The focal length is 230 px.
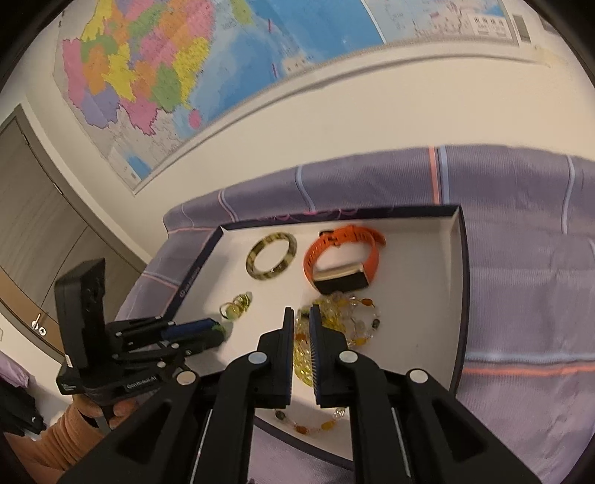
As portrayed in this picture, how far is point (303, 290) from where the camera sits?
20.7 centimetres

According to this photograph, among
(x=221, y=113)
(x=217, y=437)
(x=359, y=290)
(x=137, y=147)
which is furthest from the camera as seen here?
(x=137, y=147)

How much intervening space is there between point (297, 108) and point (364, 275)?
195 mm

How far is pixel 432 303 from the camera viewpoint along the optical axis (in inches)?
5.57

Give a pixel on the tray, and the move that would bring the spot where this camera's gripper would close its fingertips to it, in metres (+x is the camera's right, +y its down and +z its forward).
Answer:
(456,283), offset (0.114, -0.018, 0.008)

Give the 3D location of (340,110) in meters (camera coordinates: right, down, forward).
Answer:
(0.044, -0.154, 0.201)

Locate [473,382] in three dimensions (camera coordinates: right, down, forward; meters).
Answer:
(0.109, 0.078, 0.094)

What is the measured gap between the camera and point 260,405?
66 millimetres

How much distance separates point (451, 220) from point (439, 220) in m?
0.01

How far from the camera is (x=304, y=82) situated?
185 mm

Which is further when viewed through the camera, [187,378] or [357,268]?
[357,268]

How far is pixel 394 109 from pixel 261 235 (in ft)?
0.70

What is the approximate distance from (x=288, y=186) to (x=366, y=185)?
0.11 m

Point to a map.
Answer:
[223, 56]

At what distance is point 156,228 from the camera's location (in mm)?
761

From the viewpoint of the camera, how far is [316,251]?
0.707ft

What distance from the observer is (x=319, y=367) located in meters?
0.08

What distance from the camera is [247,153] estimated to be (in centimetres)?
30.3

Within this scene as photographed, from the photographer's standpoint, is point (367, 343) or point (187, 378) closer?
point (187, 378)
